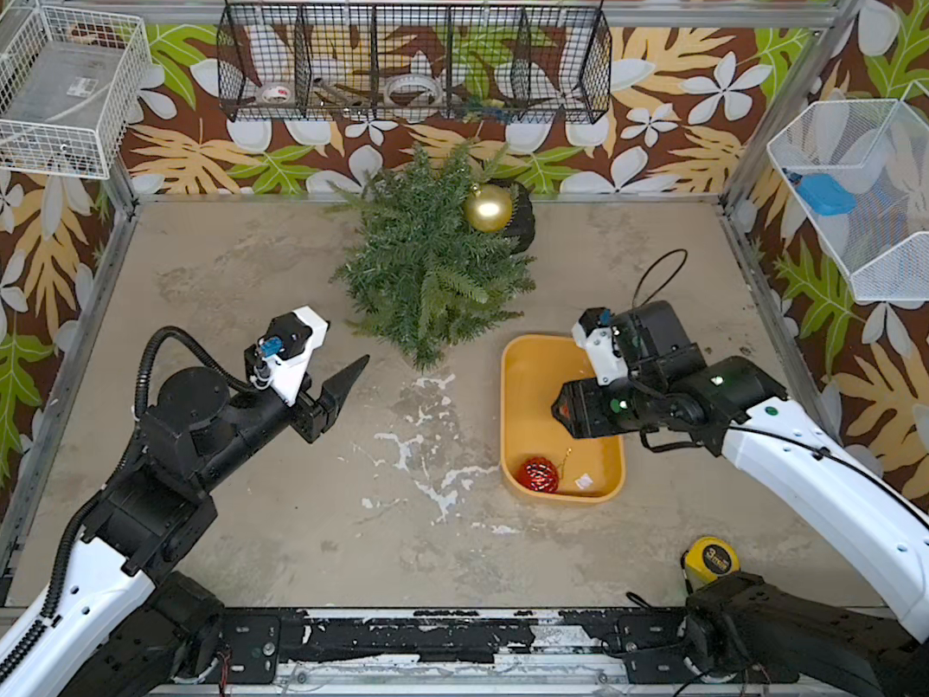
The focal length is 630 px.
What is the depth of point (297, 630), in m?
0.768
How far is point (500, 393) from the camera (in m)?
0.903
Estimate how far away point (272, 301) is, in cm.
109.1
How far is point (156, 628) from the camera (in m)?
0.632
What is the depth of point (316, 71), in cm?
101.5
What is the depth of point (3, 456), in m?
0.886
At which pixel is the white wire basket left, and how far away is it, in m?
(54, 89), 0.870 m
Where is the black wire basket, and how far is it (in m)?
(496, 52), 0.991 m
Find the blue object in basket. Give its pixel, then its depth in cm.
(822, 190), 87.7 cm
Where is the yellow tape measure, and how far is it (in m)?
(706, 558), 0.802 m
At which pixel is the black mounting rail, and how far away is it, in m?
(631, 642), 0.757 m
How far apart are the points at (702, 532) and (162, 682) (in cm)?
68.2
